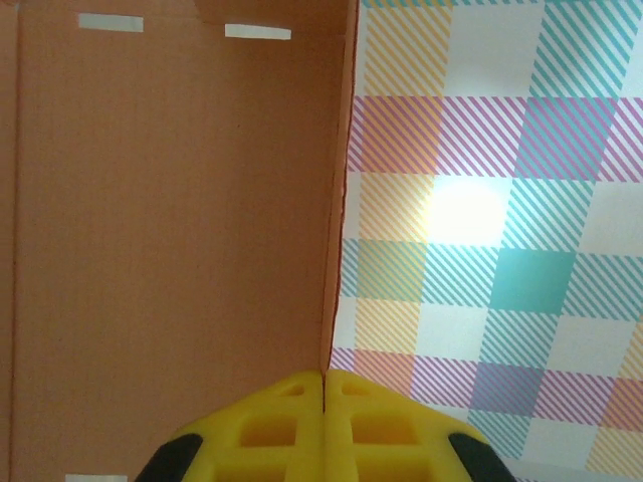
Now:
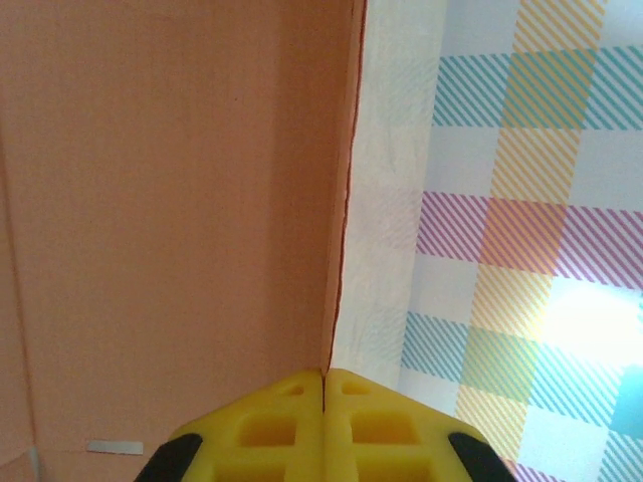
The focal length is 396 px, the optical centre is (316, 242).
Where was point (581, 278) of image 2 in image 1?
[460, 173]
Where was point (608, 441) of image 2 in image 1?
[487, 318]
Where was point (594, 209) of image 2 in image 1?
[469, 98]
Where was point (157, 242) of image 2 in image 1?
out of view
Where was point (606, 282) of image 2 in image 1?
[482, 174]
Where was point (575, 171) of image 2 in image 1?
[449, 56]
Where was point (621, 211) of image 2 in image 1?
[493, 98]
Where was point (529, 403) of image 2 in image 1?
[422, 301]
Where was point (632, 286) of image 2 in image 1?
[504, 174]
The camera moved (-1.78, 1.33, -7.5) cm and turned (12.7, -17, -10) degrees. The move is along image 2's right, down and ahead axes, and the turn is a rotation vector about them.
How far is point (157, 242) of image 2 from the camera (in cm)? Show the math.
Match in image 1: out of view, so can't triangulate
Estimated depth ≈ 12.7 cm
